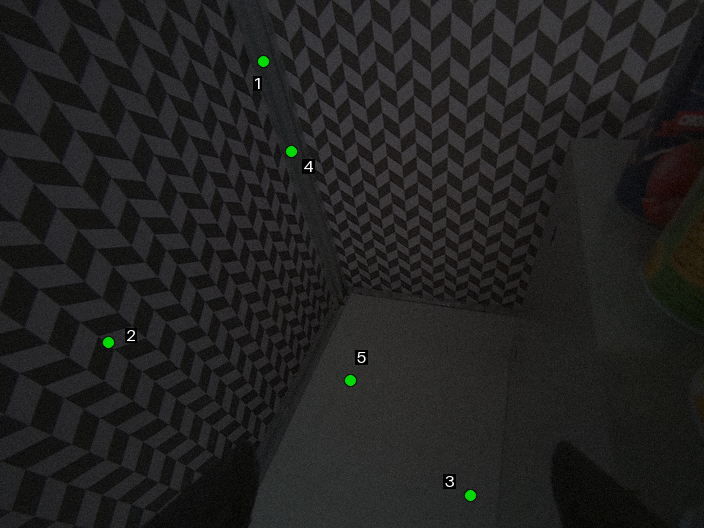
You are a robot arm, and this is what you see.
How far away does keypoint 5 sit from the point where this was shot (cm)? 53.8 cm
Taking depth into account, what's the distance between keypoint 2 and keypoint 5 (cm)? 34.1 cm
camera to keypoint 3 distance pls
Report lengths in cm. 36.9 cm
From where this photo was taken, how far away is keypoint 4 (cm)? 54.0 cm
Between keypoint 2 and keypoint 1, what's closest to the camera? Keypoint 2
